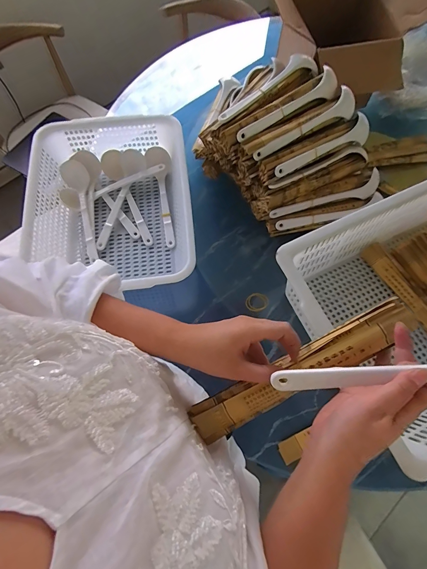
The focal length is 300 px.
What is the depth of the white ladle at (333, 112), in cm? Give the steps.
Opposite edges: (257, 160), (351, 90)
Actual size ~ 23.4 cm
Size in pixels = sqrt((351 - 257)**2 + (160 - 90)**2) = 117 px
Depth = focal length * actual size / size in pixels = 300 * 23.4 / 117 = 60.0 cm
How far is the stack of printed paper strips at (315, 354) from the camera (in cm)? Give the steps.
Opposite edges: (195, 429), (411, 311)
Actual size ~ 27.3 cm
Size in pixels = sqrt((411 - 195)**2 + (429 - 311)**2) = 246 px
Depth = focal length * actual size / size in pixels = 300 * 27.3 / 246 = 33.3 cm
